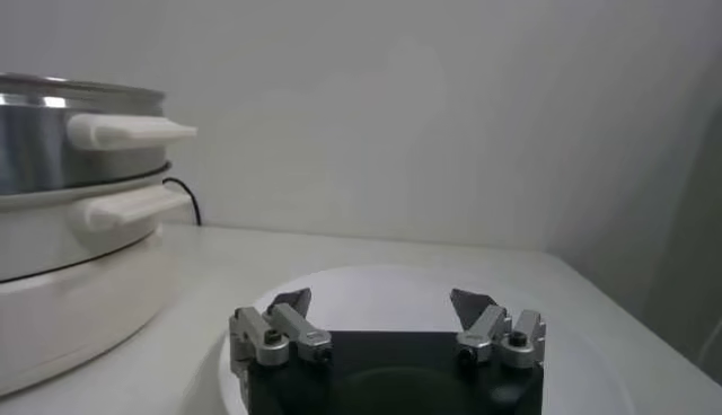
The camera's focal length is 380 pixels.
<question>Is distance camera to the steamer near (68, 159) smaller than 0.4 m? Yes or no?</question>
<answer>yes</answer>
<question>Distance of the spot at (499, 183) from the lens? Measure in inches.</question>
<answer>about 24.5 in</answer>
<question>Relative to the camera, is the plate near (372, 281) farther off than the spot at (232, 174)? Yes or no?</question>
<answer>no</answer>
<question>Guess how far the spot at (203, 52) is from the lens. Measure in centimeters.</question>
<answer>about 61.7 cm</answer>
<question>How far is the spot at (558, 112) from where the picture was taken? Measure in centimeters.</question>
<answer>about 58.7 cm</answer>
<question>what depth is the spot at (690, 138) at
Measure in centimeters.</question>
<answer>about 58.3 cm</answer>
